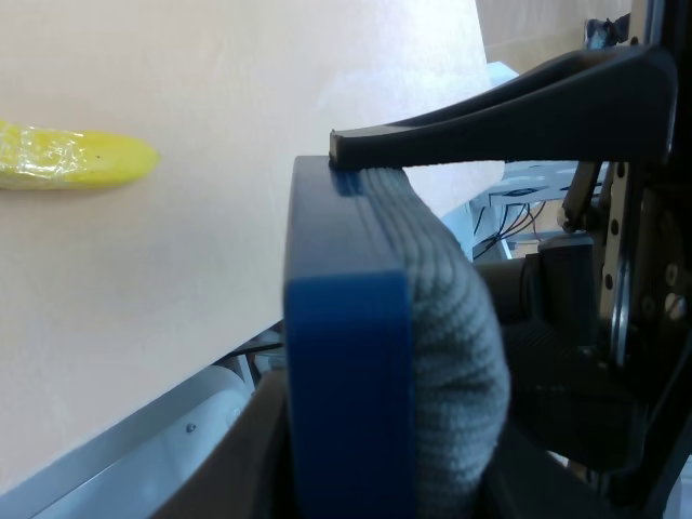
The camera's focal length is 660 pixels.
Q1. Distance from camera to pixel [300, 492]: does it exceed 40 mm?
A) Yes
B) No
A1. A)

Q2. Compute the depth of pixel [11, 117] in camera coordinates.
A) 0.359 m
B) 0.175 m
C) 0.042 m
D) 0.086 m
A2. A)

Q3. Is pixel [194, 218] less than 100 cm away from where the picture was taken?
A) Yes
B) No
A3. A)

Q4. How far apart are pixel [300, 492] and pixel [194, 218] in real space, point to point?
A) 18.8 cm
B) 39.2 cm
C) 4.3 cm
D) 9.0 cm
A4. B)

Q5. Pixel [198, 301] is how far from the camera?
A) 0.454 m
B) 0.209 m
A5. A)

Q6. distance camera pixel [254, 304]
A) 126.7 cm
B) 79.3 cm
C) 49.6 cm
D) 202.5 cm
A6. C)

